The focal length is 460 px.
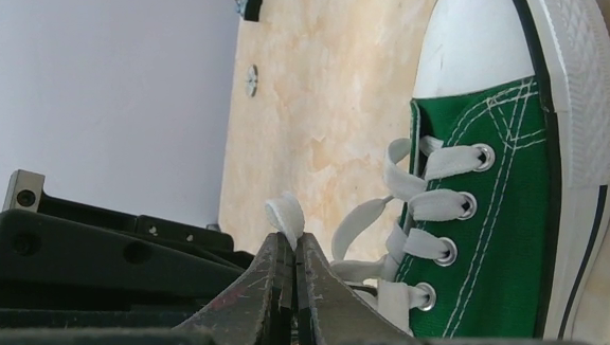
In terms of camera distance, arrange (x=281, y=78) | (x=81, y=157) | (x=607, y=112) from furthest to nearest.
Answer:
(x=81, y=157), (x=281, y=78), (x=607, y=112)

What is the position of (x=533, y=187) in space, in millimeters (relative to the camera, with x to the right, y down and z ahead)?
(74, 5, 147)

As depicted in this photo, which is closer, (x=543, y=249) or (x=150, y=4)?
(x=543, y=249)

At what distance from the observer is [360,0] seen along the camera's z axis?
326 mm

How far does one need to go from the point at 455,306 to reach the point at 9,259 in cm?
14.6

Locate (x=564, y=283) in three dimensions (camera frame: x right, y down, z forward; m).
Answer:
(0.088, 0.037, 0.153)

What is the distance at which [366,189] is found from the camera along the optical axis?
1.027 feet

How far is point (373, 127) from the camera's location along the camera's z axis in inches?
12.08

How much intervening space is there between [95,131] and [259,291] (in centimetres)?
67.1

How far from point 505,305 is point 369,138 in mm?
172

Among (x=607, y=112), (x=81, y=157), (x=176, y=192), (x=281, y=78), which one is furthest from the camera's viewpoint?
(x=176, y=192)

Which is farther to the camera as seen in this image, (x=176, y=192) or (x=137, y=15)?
(x=176, y=192)

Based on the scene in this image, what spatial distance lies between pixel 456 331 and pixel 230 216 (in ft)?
1.746

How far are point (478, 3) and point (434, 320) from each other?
0.380 feet

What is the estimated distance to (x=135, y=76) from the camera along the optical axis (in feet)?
2.205

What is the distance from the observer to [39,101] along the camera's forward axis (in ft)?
2.108

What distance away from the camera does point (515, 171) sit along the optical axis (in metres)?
0.149

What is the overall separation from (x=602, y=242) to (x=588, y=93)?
5.7 centimetres

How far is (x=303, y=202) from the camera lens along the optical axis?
41.6 centimetres

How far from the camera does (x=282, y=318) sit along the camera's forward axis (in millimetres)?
89

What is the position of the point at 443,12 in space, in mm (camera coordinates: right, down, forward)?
(56, -65, 184)

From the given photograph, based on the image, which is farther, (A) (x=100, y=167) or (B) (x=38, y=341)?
(A) (x=100, y=167)

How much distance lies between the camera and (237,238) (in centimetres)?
63.4
